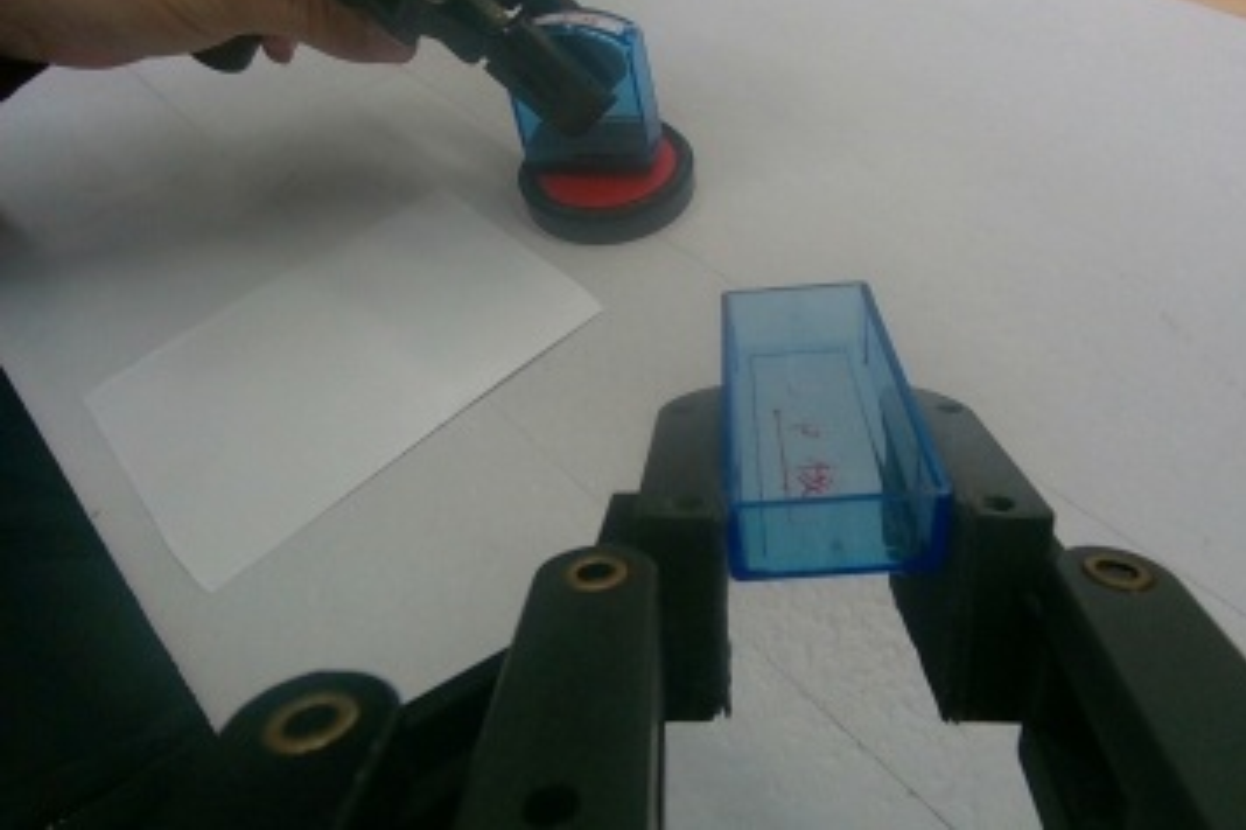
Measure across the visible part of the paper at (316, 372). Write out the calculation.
Physical span ≈ 14.5 cm
Edges: (144, 498), (506, 235)
Span in the image = √((506 - 144)² + (498 - 235)²) = 447 px
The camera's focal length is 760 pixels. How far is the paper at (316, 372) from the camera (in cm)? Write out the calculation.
Depth = focal length × physical span / span in the image = 760 × 14.5 / 447 = 24.7 cm
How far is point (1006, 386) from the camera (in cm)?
24.1
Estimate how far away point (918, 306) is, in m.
0.264
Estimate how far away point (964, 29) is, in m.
0.370
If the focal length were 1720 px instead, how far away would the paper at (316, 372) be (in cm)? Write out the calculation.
Depth = focal length × physical span / span in the image = 1720 × 14.5 / 447 = 55.8 cm
